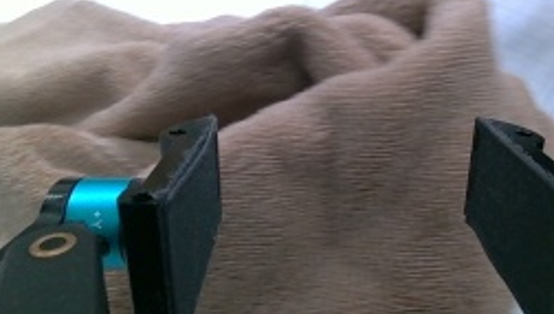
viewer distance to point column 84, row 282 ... 6.3 centimeters
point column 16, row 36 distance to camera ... 28.3 centimeters
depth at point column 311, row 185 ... 17.0 centimeters
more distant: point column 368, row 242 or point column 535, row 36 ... Point column 535, row 36
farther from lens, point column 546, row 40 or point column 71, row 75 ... Point column 546, row 40
